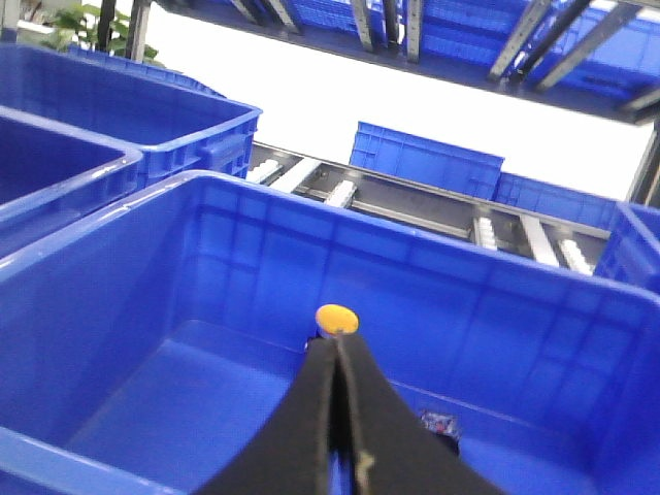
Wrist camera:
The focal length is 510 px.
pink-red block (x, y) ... Not in this picture.
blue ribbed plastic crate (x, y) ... (135, 310)
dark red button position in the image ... Dark red button not found.
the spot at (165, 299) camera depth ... 46.0 cm.
